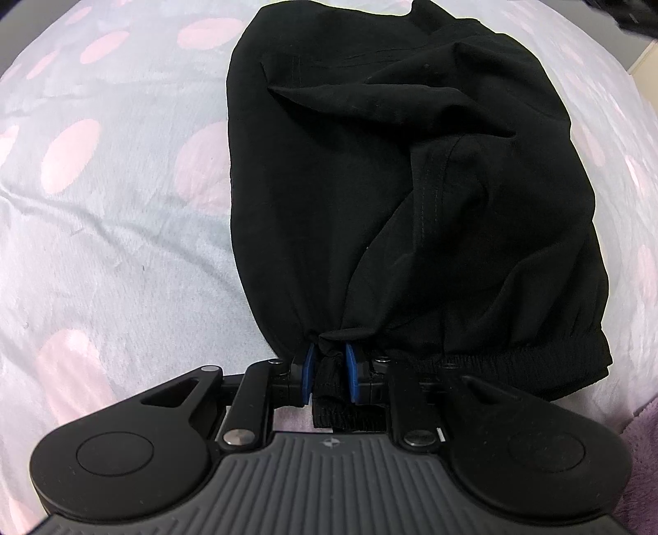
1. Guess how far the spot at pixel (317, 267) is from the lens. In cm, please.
around 14.7 centimetres
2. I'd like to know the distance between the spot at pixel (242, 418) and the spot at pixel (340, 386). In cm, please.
around 6.8 centimetres
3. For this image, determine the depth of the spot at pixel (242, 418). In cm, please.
around 6.6 centimetres
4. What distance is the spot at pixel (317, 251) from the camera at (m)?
around 0.149 metres
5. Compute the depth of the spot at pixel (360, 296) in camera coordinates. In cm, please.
around 14.3 centimetres
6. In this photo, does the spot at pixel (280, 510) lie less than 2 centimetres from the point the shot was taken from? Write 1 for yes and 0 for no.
0
